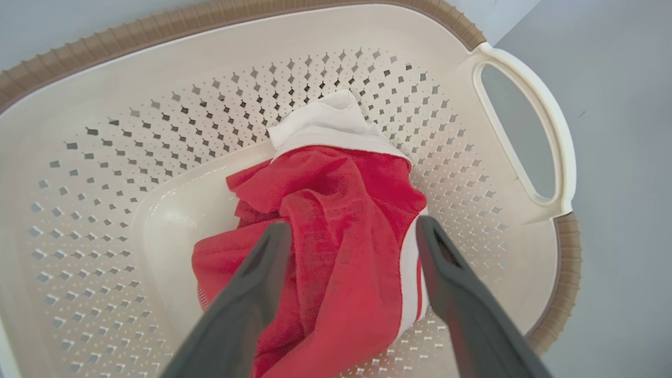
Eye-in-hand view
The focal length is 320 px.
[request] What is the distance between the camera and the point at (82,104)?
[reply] 16.3 centimetres
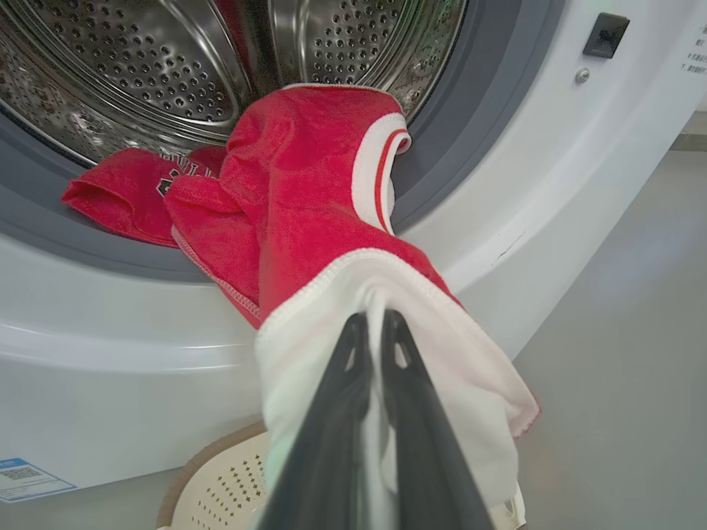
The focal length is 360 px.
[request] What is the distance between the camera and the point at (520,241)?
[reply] 27.6 centimetres
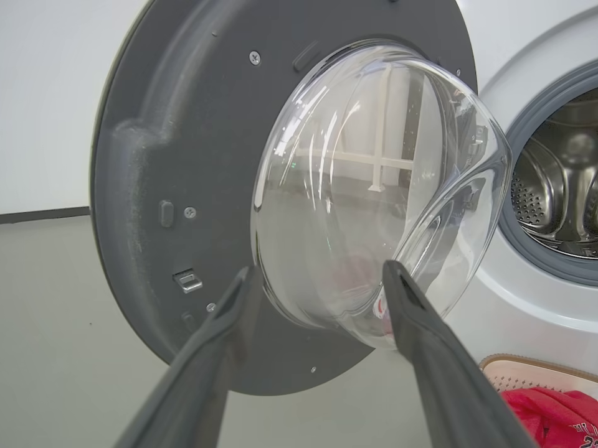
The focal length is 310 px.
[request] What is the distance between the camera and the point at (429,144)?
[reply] 28.4 centimetres
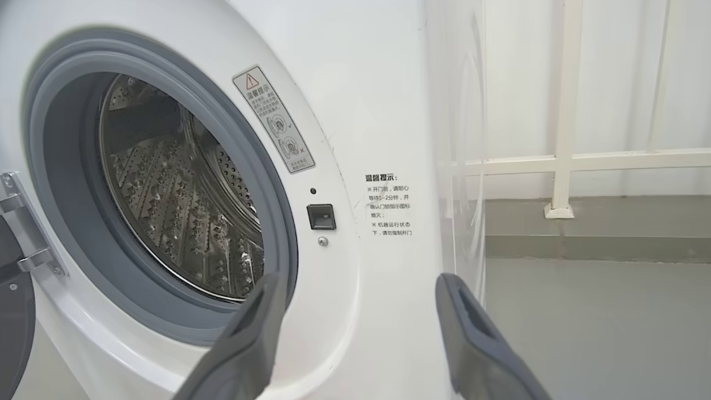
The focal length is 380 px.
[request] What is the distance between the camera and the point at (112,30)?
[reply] 31.0 centimetres
